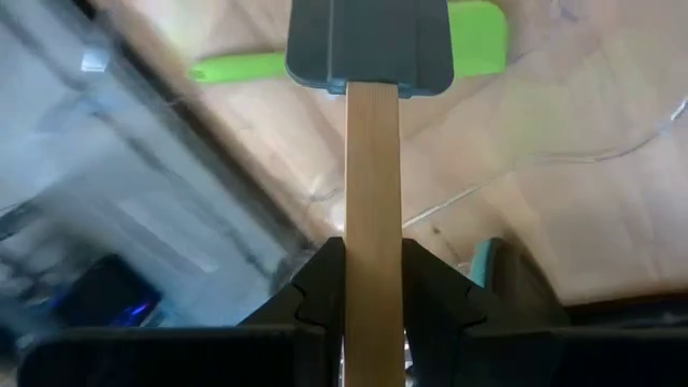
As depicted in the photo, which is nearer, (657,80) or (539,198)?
(657,80)

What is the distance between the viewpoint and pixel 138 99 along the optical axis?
312 mm

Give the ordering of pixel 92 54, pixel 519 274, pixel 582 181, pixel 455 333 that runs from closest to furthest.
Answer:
pixel 455 333, pixel 582 181, pixel 519 274, pixel 92 54

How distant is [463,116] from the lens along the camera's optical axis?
22.6cm

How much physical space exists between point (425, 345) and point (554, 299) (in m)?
0.27

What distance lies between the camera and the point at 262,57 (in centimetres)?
24.6

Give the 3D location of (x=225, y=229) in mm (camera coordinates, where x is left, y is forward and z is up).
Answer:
(136, 389, -36)

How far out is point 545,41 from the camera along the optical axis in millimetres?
186

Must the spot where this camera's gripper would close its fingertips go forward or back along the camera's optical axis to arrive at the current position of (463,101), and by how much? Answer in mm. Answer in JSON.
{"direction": "forward", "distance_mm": 110}

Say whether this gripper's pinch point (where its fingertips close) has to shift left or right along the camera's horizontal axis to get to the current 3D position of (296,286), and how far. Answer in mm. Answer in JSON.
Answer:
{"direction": "left", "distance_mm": 21}

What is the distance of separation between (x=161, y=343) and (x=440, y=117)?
0.732 ft

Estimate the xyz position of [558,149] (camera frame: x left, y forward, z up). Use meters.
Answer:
(-0.134, 0.218, 0.030)

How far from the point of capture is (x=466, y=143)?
0.775ft

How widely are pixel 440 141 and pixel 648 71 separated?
0.11 m

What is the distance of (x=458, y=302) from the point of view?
0.222 feet

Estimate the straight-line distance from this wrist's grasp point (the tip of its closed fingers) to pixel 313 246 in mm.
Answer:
251

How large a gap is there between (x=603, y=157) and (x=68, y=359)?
0.26 meters

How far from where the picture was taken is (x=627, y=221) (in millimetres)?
231

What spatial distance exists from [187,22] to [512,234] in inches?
11.40

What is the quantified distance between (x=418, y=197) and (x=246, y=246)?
21.4 centimetres

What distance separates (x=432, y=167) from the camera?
10.07 inches

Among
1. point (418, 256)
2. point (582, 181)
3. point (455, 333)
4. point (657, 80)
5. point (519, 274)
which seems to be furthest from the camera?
point (519, 274)

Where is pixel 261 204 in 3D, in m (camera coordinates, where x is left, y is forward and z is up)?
(0.084, 0.344, -0.008)

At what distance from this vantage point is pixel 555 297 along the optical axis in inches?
11.40

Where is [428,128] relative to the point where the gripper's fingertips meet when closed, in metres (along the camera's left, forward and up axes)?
(-0.046, 0.129, 0.066)

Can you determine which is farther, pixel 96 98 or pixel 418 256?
pixel 96 98
